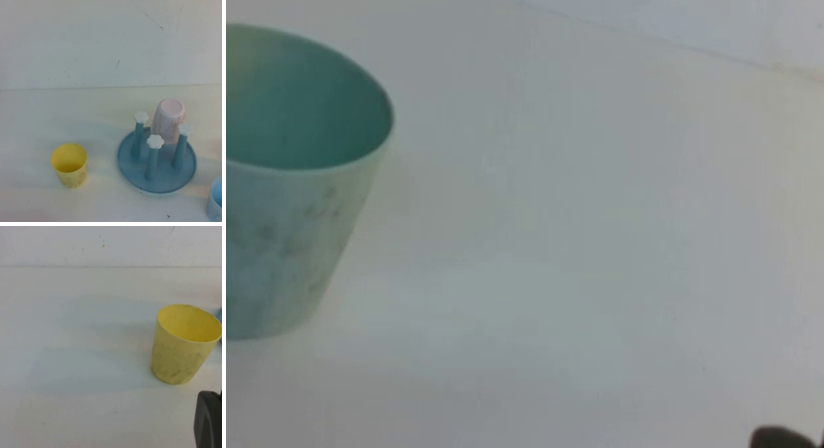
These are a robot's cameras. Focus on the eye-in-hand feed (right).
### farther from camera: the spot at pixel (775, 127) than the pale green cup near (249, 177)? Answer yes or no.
Yes

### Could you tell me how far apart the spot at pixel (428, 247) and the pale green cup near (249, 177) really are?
14.3 cm

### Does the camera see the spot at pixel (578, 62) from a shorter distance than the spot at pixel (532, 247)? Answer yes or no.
No

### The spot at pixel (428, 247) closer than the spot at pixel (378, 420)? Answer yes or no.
No

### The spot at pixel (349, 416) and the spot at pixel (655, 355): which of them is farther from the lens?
The spot at pixel (655, 355)

